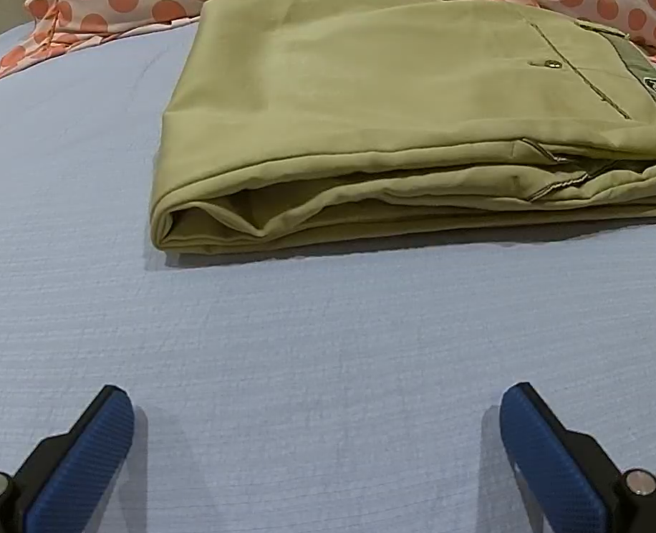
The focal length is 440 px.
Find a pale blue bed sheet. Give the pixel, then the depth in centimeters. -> x=35, y=319, 12.8 cm
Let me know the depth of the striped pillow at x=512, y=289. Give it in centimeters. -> Not found.
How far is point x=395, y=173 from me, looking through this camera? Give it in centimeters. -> 14.1 cm.
